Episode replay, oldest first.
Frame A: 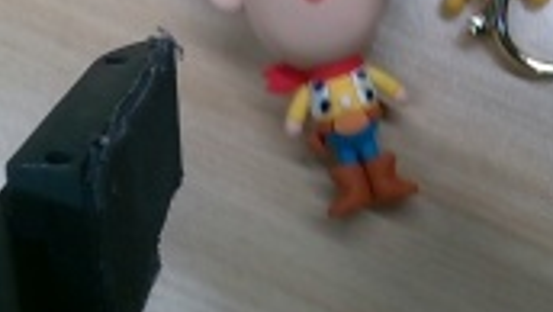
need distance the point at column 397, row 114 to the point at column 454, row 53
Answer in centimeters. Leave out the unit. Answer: 1.6
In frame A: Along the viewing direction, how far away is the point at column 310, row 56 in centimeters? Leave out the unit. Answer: 11.8
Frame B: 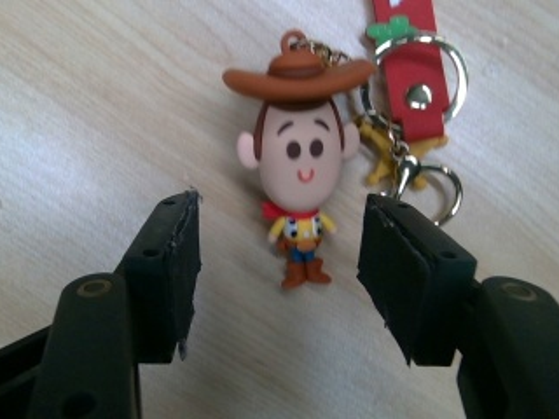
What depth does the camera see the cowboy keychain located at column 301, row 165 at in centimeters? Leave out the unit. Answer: 10.7
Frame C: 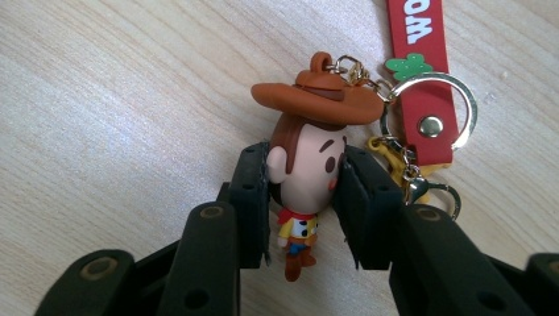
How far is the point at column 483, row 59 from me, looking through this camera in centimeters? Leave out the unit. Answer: 10.7
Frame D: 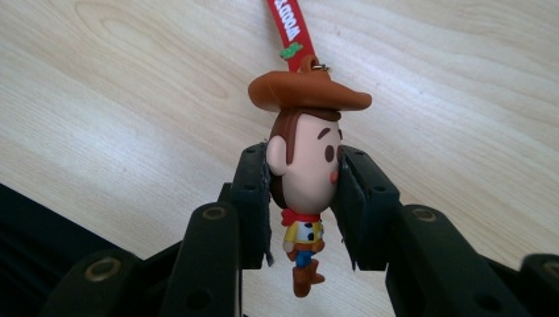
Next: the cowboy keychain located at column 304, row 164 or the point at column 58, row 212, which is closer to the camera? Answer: cowboy keychain located at column 304, row 164
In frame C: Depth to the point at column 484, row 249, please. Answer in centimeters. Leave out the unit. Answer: 11.6
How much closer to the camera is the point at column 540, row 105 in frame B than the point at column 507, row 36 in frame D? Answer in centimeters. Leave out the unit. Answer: 7.2
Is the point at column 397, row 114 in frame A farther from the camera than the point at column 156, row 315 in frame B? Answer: yes
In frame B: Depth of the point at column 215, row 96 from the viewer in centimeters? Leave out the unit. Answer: 12.4
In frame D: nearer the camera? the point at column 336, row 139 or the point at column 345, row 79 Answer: point at column 336, row 139
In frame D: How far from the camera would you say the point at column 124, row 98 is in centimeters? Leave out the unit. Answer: 20.5
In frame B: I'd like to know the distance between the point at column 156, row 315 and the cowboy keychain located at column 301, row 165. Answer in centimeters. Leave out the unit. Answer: 5.6
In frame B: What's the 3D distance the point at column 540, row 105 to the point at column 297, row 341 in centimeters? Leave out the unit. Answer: 11.6
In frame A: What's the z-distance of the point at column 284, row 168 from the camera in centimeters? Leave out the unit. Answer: 13.3
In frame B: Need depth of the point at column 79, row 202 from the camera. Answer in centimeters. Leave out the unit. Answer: 12.3
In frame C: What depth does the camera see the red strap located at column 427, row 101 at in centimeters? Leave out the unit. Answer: 9.9
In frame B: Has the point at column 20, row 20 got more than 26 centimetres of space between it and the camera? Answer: no
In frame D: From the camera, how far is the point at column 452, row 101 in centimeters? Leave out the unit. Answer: 20.9
